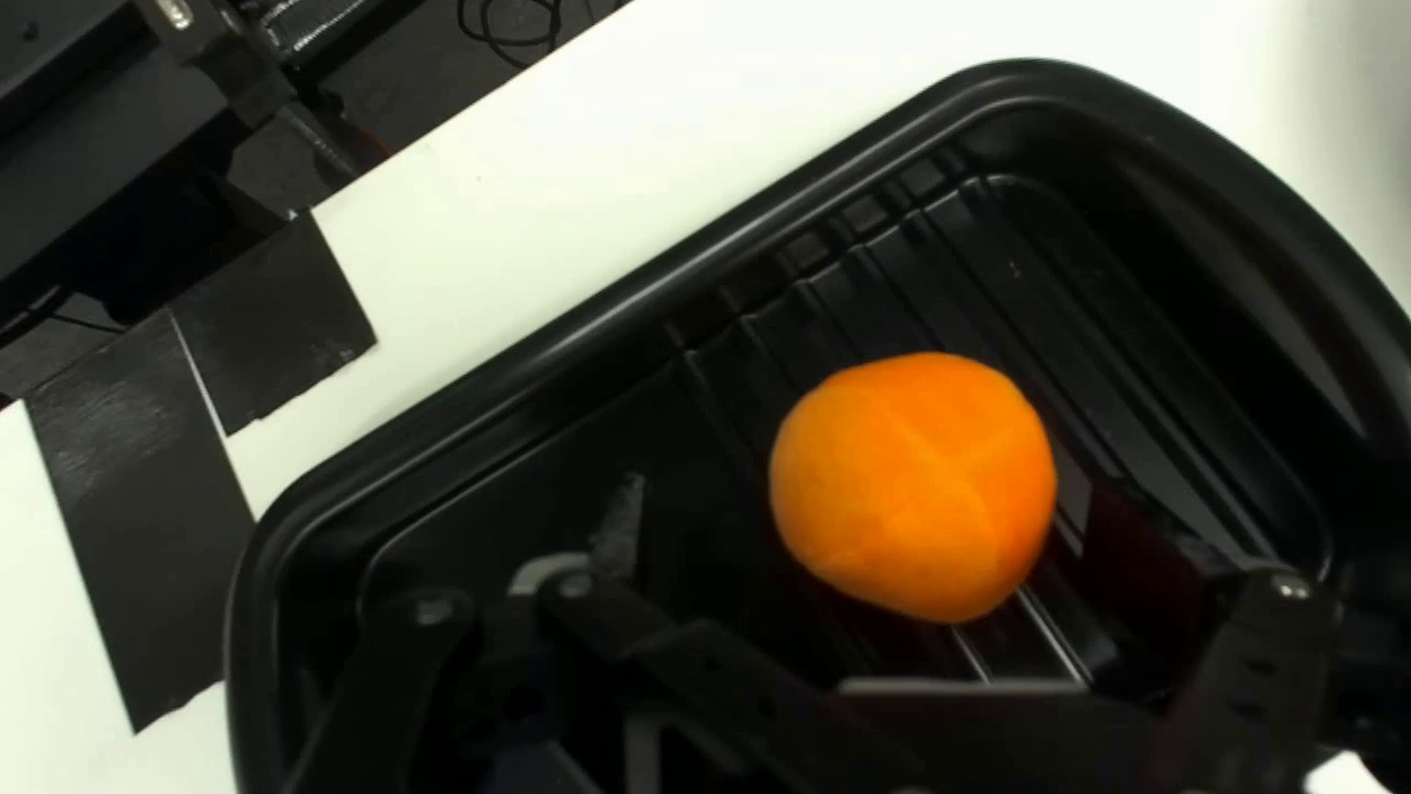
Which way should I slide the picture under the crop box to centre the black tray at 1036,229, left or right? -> left
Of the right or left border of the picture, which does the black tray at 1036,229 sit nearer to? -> right
